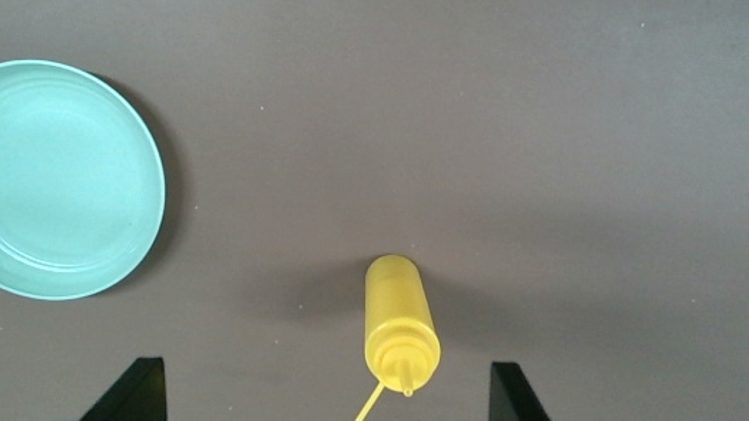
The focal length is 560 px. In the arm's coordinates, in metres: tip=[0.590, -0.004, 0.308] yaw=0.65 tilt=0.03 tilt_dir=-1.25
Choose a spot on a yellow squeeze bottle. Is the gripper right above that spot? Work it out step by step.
Yellow squeeze bottle: at (401, 341)
Going straight down, the gripper lands at: (355, 188)
Error right in the image ≈ 0.031 m
Error up in the image ≈ -0.072 m
Image right, in the arm's axes = (cos(yaw), sin(yaw)) = (cos(0.65), sin(0.65)) = (0.796, 0.605)
Image up, in the arm's axes = (-sin(yaw), cos(yaw)) = (-0.605, 0.796)
Move = error right × image right + error up × image up = 0.031 × (0.796, 0.605) + (-0.072) × (-0.605, 0.796) = (0.068, -0.039) m
New position = tip + move = (0.590, -0.004) + (0.068, -0.039) = (0.658, -0.043) m
Distance to move = √(0.068² + (-0.039)²) = 0.078 m
Lined up (within 0.02 m)? 0.078 ≥ 0.02, so no
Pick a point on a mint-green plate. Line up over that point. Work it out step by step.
Mint-green plate: at (42, 176)
Going straight down, the gripper lands at: (355, 188)
Error right in the image ≈ -0.266 m
Error up in the image ≈ 0.015 m
Image right, in the arm's axes = (cos(yaw), sin(yaw)) = (cos(0.65), sin(0.65)) = (0.796, 0.605)
Image up, in the arm's axes = (-sin(yaw), cos(yaw)) = (-0.605, 0.796)
Move = error right × image right + error up × image up = -0.266 × (0.796, 0.605) + 0.015 × (-0.605, 0.796) = (-0.221, -0.149) m
New position = tip + move = (0.590, -0.004) + (-0.221, -0.149) = (0.369, -0.153) m
Distance to move = √((-0.221)² + (-0.149)²) = 0.267 m
Already lined up (within 0.02 m)? 0.267 ≥ 0.02, so no
